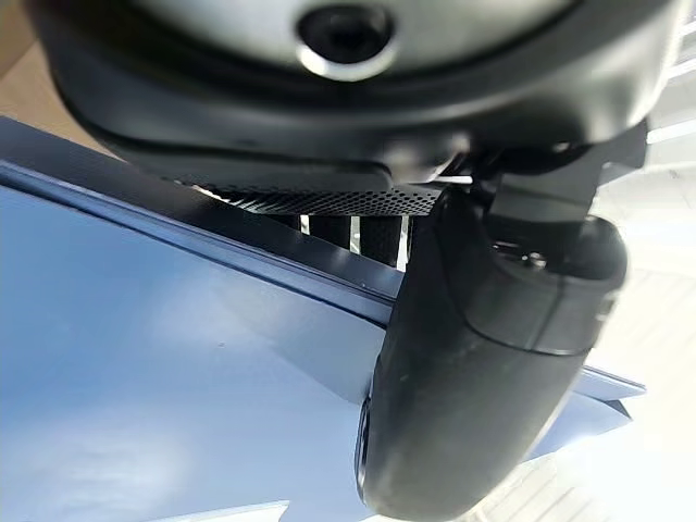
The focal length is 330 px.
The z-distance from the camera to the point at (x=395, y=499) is 10 cm.
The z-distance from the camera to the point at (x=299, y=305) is 10 cm.
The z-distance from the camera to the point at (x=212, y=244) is 8 cm.
